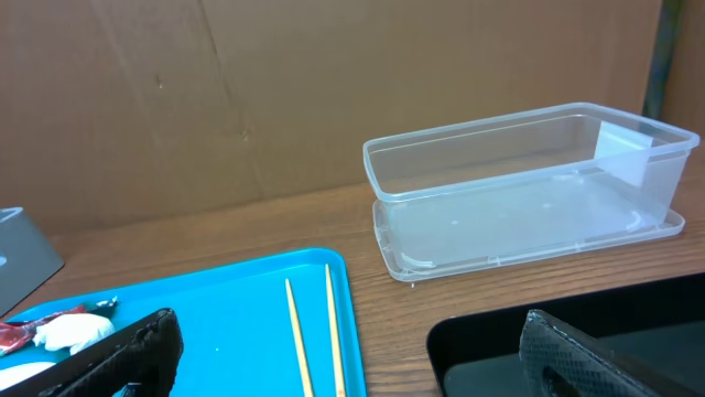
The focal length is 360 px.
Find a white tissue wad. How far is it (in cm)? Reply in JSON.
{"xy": [74, 331], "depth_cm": 35.0}
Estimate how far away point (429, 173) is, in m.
0.505
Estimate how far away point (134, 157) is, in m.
0.600
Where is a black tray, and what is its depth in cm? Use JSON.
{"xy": [644, 318], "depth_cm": 27.5}
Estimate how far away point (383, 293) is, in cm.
37.3
